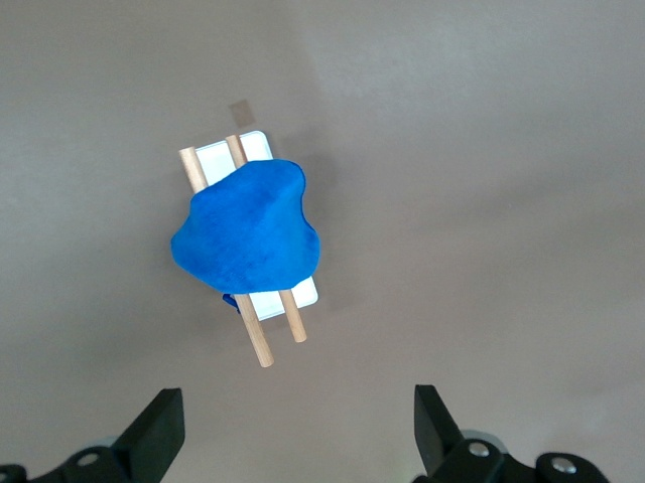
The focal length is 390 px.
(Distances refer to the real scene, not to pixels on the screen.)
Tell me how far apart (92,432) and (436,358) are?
51.2 cm

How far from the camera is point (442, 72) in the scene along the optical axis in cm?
49.6

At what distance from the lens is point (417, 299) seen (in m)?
0.567

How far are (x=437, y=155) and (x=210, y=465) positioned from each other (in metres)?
0.563

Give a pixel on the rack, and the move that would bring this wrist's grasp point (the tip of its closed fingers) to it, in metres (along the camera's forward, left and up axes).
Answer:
(254, 330), offset (0.244, 0.064, -0.026)

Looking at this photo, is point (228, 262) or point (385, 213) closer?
point (228, 262)

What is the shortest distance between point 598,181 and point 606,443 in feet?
1.528

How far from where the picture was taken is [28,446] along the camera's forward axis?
0.543 metres

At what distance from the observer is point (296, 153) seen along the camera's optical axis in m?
0.497

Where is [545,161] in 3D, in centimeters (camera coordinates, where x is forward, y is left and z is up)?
(54.2, -30.8, 11.8)

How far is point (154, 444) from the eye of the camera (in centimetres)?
12.5

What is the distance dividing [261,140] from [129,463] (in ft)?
1.364

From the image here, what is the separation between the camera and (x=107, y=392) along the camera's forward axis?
1.772ft

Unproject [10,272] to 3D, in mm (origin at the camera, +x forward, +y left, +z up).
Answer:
(486, 396, -33)

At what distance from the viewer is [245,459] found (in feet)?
1.949

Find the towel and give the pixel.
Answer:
(250, 234)

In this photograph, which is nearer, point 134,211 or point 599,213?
point 134,211

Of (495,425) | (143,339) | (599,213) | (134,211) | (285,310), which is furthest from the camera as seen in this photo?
(495,425)

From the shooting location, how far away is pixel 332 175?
1.672ft
